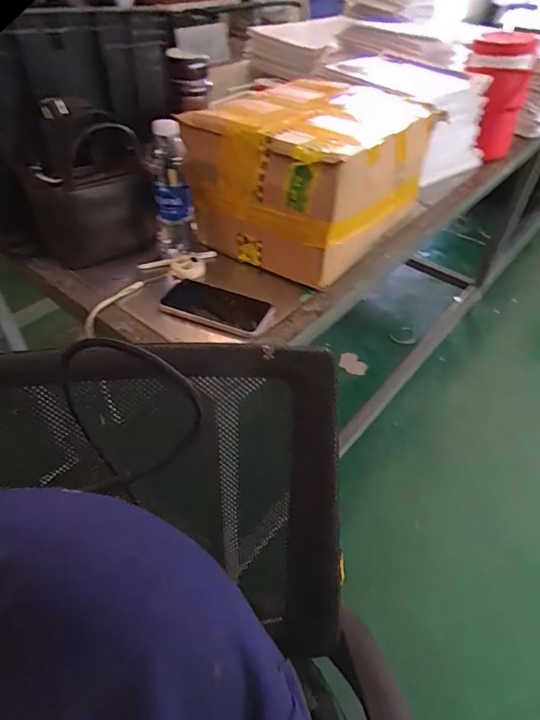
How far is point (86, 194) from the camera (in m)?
0.662
